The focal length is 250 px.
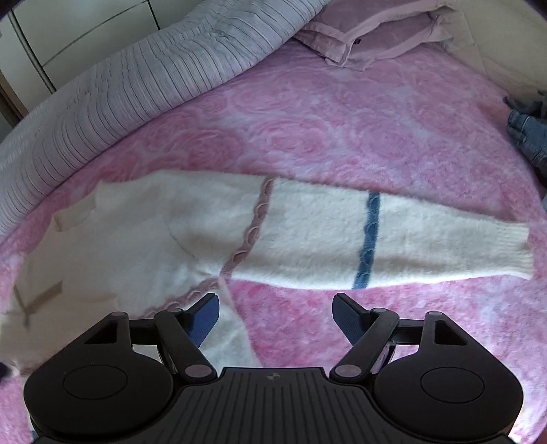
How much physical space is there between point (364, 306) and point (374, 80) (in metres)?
0.450

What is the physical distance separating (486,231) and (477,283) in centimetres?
7.7

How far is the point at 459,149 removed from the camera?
0.313m

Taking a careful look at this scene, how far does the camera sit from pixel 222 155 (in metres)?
0.370

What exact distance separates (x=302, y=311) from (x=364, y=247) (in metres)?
0.097

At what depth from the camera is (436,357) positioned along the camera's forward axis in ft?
0.185

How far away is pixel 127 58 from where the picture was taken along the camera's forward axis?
48.0cm

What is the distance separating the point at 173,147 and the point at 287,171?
0.211 meters

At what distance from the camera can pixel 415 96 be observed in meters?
0.385

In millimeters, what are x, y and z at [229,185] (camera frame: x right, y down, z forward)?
(-55, -72, 339)

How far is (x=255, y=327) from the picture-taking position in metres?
0.245

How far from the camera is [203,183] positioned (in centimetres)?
34.9

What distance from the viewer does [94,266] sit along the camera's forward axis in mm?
318

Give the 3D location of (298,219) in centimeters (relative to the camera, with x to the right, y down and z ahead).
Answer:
(3.3, -2.4, 29.9)

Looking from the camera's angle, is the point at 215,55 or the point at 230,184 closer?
the point at 230,184

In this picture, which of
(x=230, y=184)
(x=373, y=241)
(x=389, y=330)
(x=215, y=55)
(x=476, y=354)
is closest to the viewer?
(x=476, y=354)

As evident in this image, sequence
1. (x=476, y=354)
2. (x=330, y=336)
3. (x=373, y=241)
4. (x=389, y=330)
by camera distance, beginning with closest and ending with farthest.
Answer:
1. (x=476, y=354)
2. (x=389, y=330)
3. (x=330, y=336)
4. (x=373, y=241)

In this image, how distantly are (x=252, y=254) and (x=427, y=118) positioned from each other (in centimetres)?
37.9

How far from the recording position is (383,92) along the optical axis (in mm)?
400

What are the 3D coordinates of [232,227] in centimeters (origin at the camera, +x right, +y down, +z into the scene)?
(-4.5, -1.4, 30.8)

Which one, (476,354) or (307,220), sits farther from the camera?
(307,220)

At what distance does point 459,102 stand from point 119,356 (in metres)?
0.617

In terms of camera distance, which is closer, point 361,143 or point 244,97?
point 361,143
